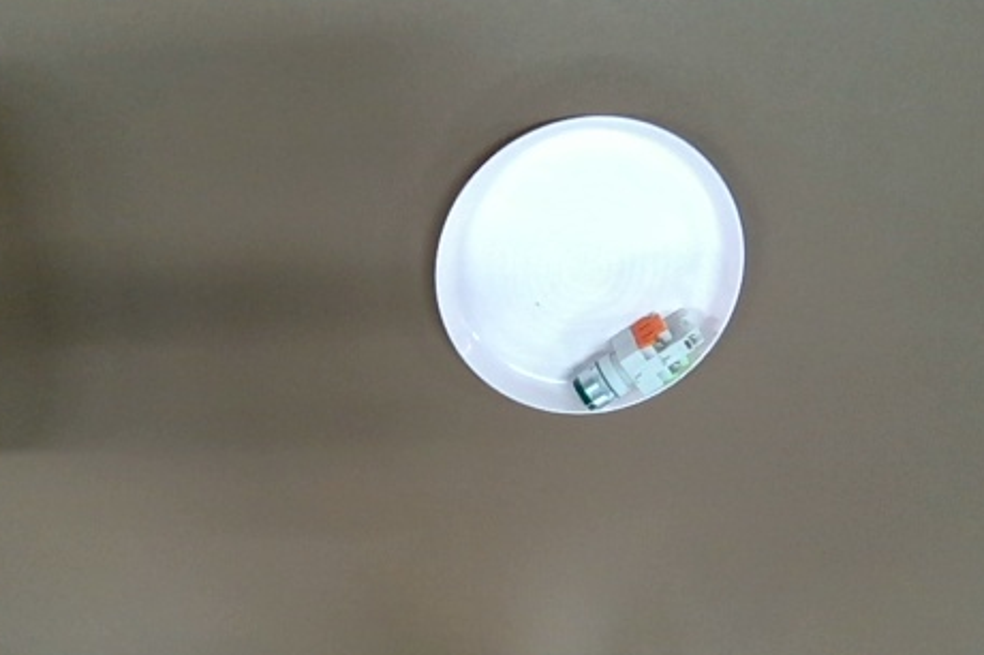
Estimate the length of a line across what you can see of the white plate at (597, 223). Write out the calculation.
Real size ≈ 18.4 cm
Edge pixels: (448, 333), (724, 183)
Apparent size = √((724 − 448)² + (333 − 183)²) = 314 px
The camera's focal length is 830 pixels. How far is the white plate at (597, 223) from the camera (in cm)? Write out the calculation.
Distance = focal length × real size / apparent size = 830 × 18.4 / 314 = 48.6 cm
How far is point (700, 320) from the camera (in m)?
0.52
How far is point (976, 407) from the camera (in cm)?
55.7
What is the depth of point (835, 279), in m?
0.51
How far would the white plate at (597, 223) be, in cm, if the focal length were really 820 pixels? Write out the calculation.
Distance = focal length × real size / apparent size = 820 × 18.4 / 314 = 48.1 cm
